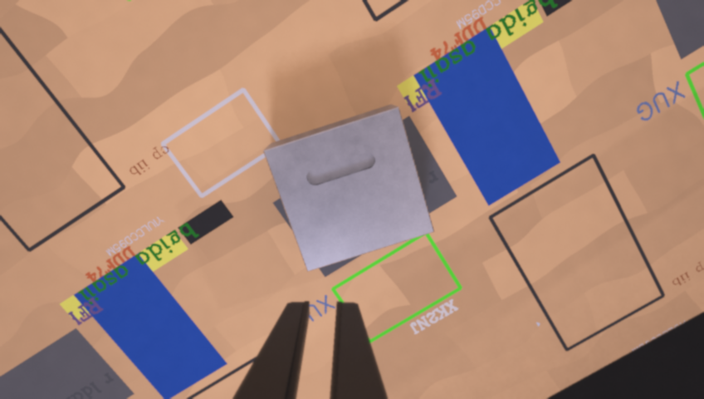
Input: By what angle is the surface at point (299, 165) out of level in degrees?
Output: 0°
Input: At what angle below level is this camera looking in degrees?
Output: 76°
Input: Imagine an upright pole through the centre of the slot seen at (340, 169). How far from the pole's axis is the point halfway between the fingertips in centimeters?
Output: 2 cm
